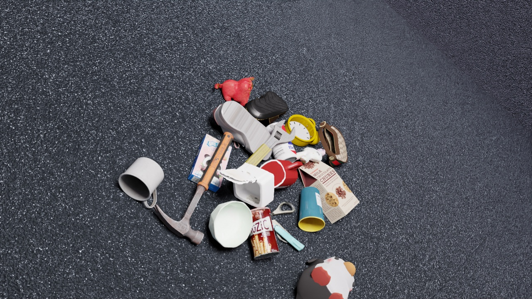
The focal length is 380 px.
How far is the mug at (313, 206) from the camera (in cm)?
115.3
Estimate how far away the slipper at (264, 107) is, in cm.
128.2
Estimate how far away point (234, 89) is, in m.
1.207
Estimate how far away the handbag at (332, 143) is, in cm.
135.6
